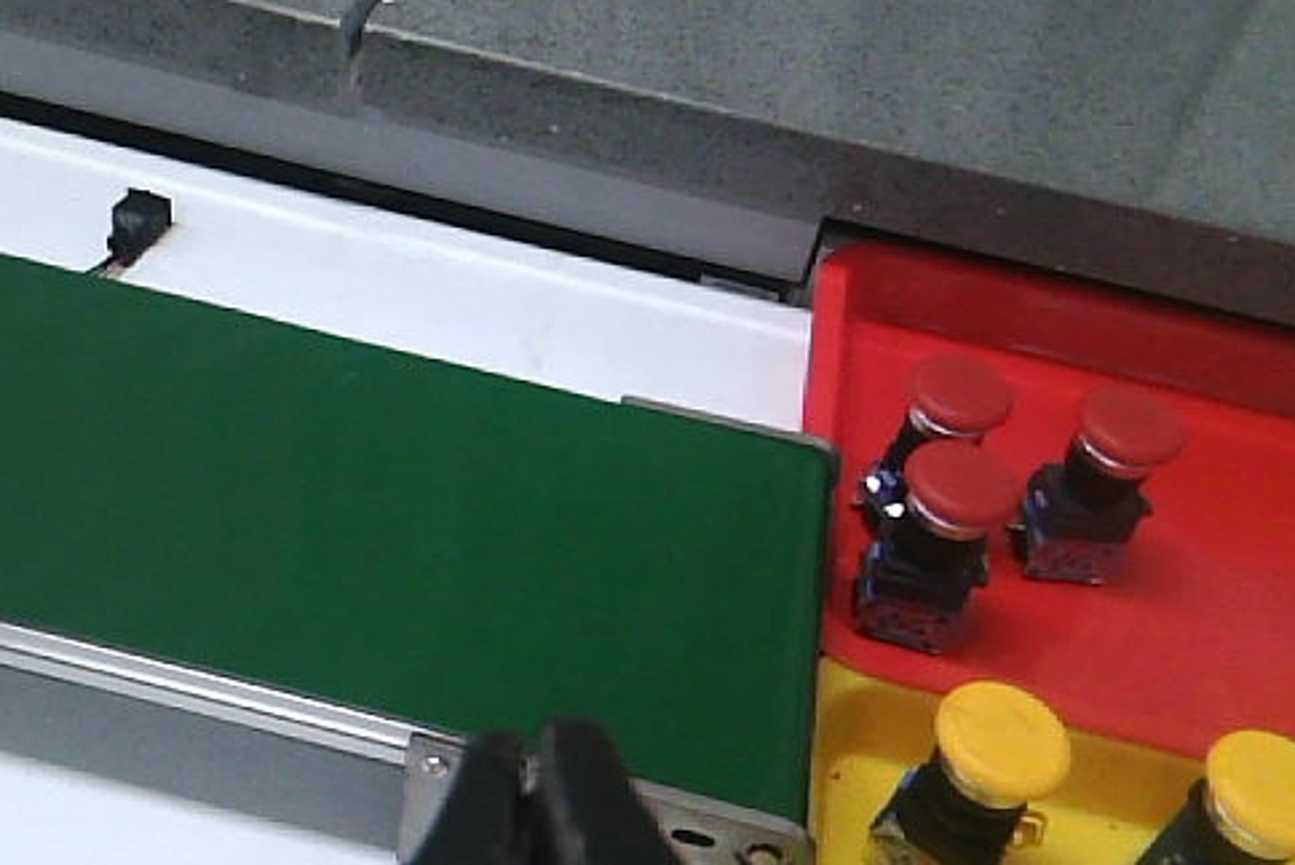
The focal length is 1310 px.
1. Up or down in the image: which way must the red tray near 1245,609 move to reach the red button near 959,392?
up
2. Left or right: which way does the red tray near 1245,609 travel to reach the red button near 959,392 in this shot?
left
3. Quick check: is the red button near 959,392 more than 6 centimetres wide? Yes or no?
no
